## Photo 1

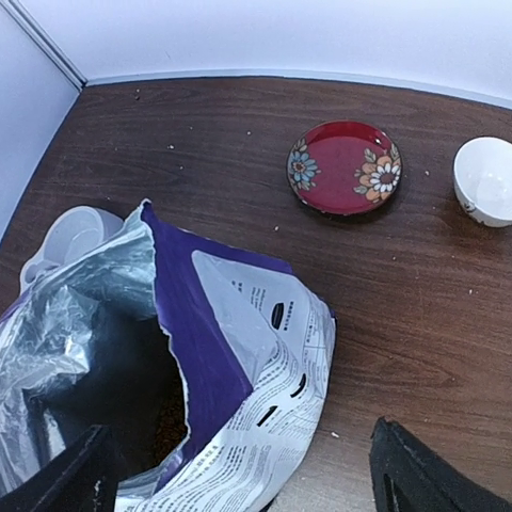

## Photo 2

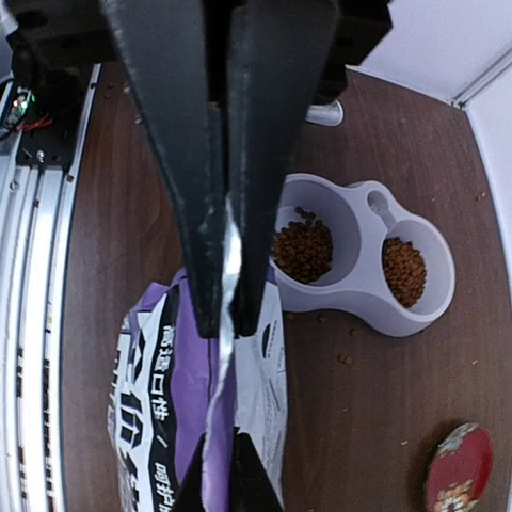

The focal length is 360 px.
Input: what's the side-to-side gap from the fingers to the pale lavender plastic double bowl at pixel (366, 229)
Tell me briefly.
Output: Maybe 16.6 cm right.
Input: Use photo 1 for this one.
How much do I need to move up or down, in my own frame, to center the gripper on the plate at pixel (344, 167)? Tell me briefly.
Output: 0.4 cm up relative to the gripper axis.
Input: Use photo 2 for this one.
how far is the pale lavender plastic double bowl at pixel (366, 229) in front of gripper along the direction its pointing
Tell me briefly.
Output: 30.9 cm in the pointing direction.
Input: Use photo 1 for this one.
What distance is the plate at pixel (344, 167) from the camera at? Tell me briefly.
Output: Close to 47.7 cm.
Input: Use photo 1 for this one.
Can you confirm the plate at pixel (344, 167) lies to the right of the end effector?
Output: yep
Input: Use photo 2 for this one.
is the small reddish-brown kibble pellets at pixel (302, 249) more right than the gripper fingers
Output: yep
